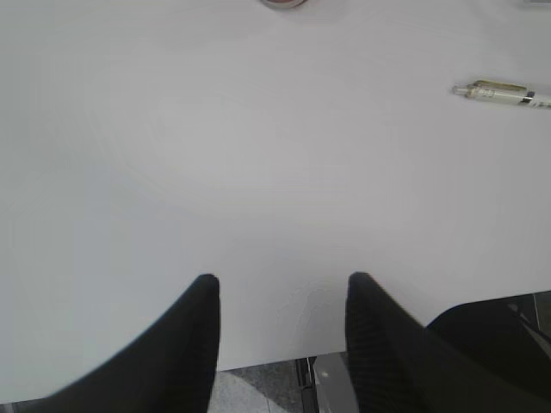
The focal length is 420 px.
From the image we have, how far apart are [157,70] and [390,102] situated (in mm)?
193

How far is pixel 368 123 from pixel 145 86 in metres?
0.185

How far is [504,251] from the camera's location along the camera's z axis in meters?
0.351

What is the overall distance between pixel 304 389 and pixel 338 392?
0.219 meters

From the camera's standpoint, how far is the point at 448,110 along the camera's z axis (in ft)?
1.150

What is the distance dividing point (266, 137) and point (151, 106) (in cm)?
9.8

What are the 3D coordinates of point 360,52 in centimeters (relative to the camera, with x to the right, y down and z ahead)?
(6.9, -11.6, 35.0)

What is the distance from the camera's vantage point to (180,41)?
0.348 meters

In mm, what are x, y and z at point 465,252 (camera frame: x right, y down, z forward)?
(155, 49, 351)

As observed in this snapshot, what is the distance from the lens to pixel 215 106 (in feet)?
1.143

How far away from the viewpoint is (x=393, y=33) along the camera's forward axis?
0.350 metres

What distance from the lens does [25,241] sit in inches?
13.66

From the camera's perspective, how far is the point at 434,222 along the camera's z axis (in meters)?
0.350

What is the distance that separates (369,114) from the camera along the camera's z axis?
0.350 m
